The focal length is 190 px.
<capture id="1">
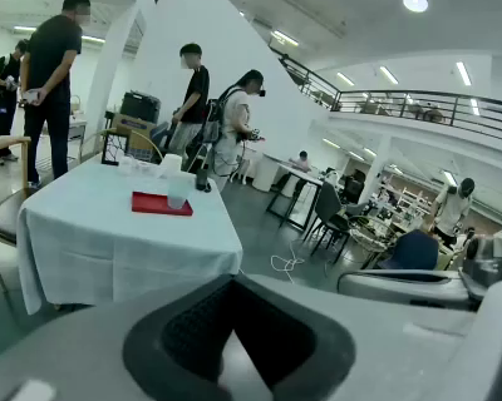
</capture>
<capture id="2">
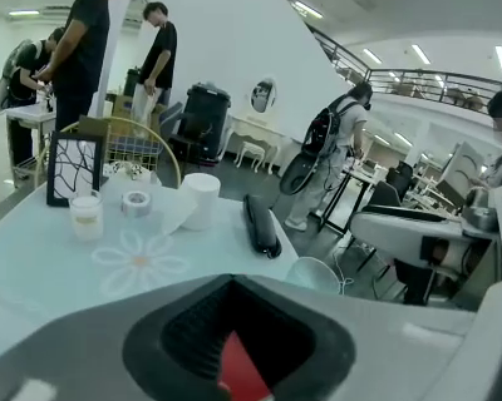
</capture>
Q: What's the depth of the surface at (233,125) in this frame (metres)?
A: 2.67
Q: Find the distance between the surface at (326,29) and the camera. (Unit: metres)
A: 3.53
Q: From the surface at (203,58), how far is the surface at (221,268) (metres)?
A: 2.95
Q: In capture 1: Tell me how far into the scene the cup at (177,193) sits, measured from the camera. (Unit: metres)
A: 0.59
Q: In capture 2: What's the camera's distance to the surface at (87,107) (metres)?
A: 0.82
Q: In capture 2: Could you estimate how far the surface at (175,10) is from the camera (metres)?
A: 1.78
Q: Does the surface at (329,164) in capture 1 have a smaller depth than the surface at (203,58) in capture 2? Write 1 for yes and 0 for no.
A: 0
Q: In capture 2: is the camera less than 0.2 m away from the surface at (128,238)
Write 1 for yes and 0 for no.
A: 0
